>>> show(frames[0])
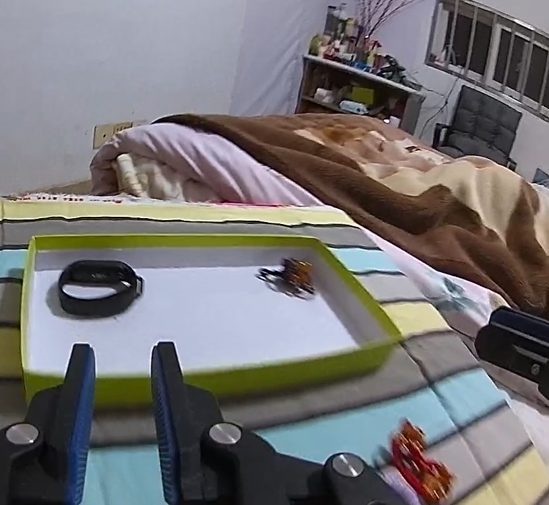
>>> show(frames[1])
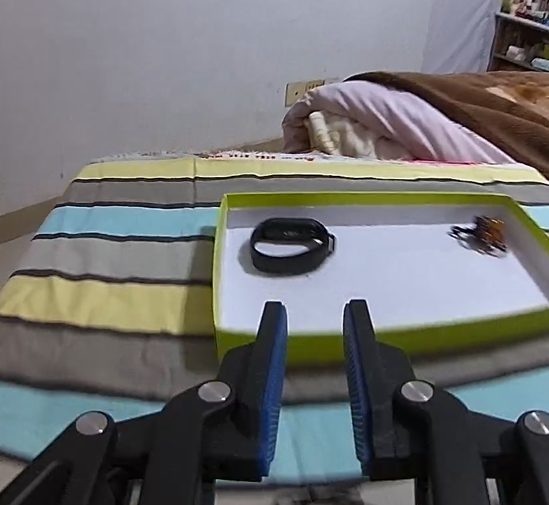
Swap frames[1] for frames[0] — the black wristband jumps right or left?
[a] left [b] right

[a] left

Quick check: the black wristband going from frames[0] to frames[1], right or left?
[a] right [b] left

[a] right

